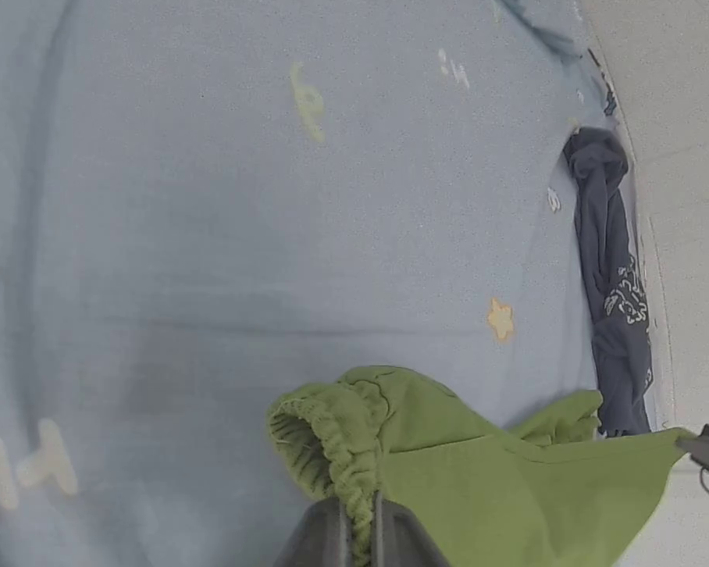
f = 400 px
Measured from the camera, the closer of point (194, 456) and point (97, 397) is point (97, 397).
Measured from the camera, the closer of point (217, 426) and point (245, 147) is point (217, 426).
Measured from the camera, the closer of point (69, 25) and point (201, 48) is point (69, 25).
Relative to the camera, point (226, 88) sits at a depth of 19.1 cm.
From point (194, 456) to point (245, 147) it is 14.5 cm.
